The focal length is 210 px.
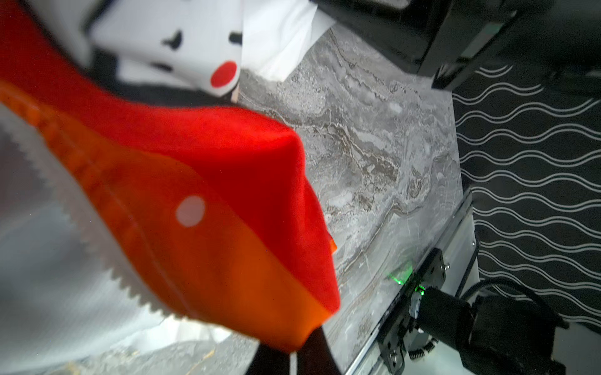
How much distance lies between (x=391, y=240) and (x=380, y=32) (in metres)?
0.264

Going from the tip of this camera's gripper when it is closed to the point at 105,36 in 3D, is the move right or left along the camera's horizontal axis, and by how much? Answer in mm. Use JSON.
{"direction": "left", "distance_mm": 54}

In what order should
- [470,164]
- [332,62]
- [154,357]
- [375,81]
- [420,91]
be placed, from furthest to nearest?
[470,164] → [420,91] → [375,81] → [332,62] → [154,357]

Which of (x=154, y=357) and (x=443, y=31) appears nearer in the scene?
(x=443, y=31)

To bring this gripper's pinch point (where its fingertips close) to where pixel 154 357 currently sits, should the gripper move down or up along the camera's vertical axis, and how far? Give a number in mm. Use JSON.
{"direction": "down", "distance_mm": 62}

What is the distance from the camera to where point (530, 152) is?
0.389m

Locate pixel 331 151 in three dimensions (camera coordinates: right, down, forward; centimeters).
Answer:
(3.7, -2.5, 22.4)

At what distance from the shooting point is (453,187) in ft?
1.404

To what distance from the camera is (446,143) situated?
400mm

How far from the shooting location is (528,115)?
37.1 centimetres

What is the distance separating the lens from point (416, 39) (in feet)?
0.328

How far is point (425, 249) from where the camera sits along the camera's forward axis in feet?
1.201

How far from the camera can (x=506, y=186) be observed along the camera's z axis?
1.436ft

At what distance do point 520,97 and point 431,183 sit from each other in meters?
0.214

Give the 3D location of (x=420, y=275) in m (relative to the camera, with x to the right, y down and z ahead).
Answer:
(0.204, 0.152, 0.343)

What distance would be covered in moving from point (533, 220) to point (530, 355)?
33.4cm

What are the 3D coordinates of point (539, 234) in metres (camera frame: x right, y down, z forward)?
(0.496, 0.111, 0.427)

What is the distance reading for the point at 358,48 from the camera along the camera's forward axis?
0.242 meters

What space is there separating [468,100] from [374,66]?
307 millimetres

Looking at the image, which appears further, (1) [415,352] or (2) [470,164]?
(2) [470,164]

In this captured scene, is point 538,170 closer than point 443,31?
No

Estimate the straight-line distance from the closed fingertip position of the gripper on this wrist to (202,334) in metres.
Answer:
0.109

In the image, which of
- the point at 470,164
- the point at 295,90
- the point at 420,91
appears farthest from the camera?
the point at 470,164

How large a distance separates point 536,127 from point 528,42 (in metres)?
0.432

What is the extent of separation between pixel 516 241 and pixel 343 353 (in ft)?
1.589

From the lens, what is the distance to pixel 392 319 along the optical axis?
0.980 feet

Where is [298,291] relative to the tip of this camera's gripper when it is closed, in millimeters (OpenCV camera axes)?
(2, -11, -17)
